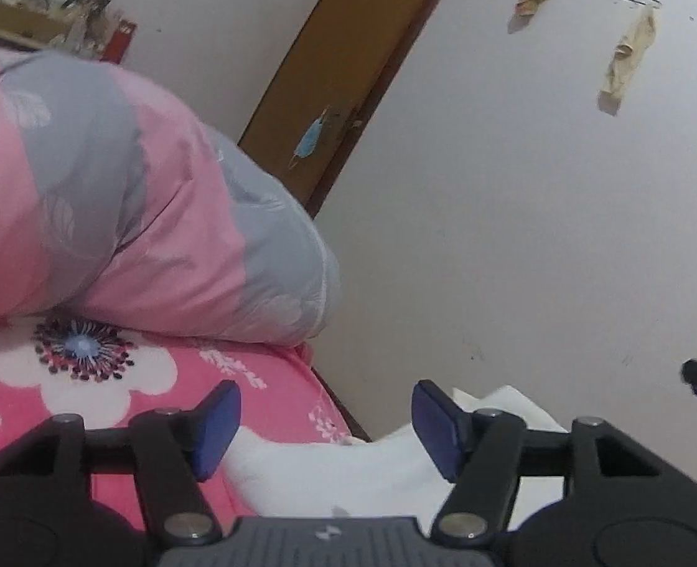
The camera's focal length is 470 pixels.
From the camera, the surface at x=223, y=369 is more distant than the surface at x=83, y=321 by 0.09 m.
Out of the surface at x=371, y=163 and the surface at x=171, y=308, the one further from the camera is the surface at x=371, y=163.
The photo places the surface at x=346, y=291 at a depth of 1.72 m.
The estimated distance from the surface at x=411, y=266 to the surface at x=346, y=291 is 0.30 m.
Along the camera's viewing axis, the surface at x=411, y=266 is 1.53 m out.
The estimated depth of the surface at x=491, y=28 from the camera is 1.42 m.
